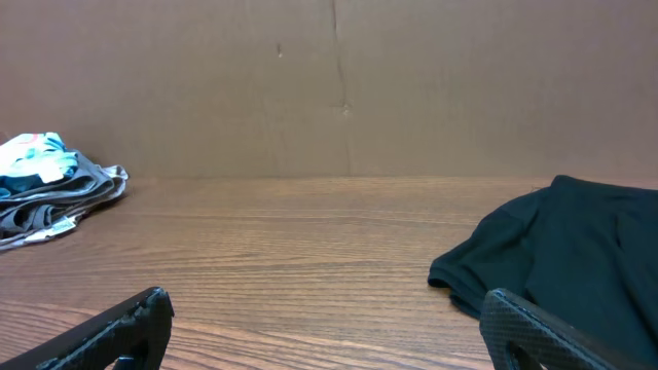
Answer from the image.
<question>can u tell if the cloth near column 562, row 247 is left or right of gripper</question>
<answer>It's right for the cloth near column 562, row 247.</answer>
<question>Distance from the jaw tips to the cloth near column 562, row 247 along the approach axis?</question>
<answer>I'd say 24.7 cm.</answer>
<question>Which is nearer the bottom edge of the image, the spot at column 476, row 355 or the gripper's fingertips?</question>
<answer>The spot at column 476, row 355 is closer to the bottom edge than the gripper's fingertips.</answer>
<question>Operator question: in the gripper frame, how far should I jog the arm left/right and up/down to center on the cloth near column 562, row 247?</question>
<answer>It's 27.1 cm to the right and 15.4 cm down in the gripper's frame.</answer>
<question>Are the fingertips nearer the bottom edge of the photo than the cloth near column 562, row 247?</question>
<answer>Yes.</answer>
